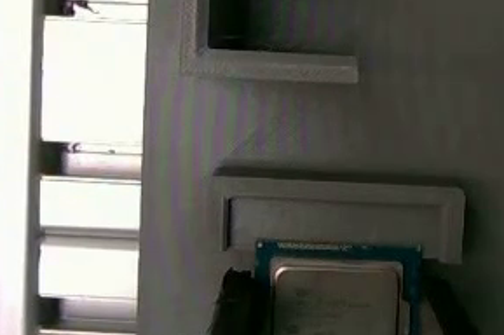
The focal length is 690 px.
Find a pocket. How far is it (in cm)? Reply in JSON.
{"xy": [346, 213], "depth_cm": 15.8}
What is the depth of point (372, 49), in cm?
16.4
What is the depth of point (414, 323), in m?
0.154
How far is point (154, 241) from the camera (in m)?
0.166
